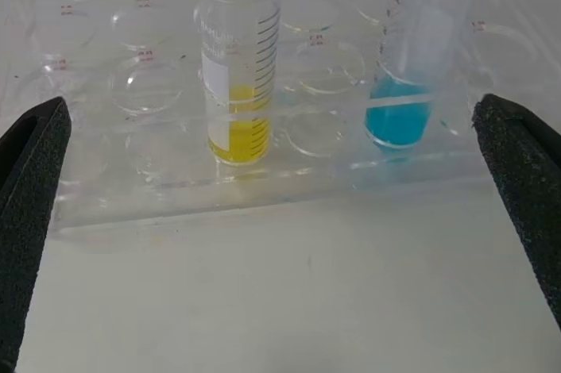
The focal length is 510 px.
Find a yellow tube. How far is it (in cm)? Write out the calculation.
Pixel: (240, 53)
Edge pixels: (201, 53), (277, 55)
Span in the image = √((277 − 201)² + (55 − 53)²) = 76 px
True span ≈ 2.9 cm
Depth = focal length × true span / span in the image = 510 × 2.9 / 76 = 19.5 cm
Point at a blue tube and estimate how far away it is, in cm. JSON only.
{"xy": [414, 53], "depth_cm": 20.2}
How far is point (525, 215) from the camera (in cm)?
10.0
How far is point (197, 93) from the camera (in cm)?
30.1
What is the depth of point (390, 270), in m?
0.24
